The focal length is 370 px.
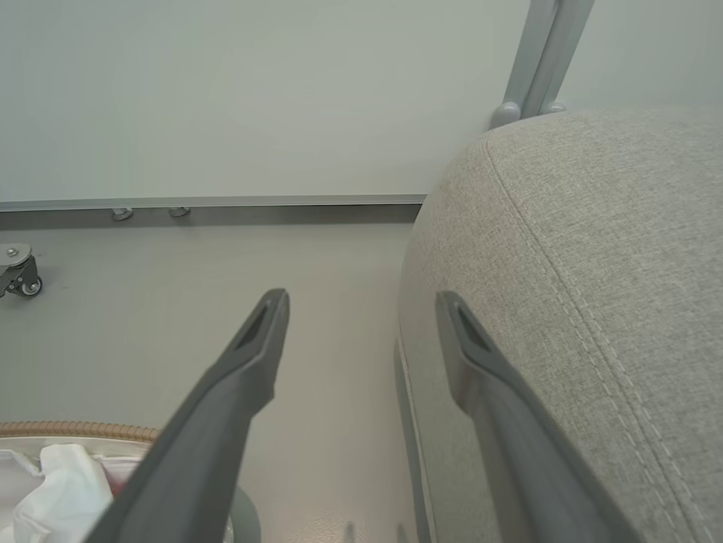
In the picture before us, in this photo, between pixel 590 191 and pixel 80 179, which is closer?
pixel 590 191

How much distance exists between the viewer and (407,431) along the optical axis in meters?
0.45

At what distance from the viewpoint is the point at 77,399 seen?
1.493 ft

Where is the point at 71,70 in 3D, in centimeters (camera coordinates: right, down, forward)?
(-38.2, -26.5, 45.5)

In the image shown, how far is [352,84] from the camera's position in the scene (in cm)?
50.1

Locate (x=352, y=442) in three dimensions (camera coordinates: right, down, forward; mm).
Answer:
(-11, 202, 435)

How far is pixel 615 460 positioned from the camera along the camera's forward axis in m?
0.14

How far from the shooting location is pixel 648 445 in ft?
0.44

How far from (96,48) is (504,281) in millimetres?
557

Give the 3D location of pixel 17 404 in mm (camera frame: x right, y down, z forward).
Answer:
(-447, 173, 446)

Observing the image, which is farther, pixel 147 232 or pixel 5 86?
pixel 147 232

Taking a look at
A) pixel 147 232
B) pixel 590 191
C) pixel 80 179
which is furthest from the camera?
pixel 147 232

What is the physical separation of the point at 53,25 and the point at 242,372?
1.922 feet

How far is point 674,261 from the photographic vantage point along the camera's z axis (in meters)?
0.17

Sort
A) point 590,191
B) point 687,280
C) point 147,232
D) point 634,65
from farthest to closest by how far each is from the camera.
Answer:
point 147,232 > point 634,65 > point 590,191 > point 687,280

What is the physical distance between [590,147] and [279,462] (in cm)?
42.2

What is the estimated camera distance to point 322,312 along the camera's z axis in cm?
56.0

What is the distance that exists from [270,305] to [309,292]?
1.605 feet

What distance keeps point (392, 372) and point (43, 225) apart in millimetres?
717

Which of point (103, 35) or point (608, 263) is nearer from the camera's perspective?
point (608, 263)

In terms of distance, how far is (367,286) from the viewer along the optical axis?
596mm

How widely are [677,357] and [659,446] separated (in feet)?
0.12

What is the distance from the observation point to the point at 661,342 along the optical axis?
14.9 centimetres
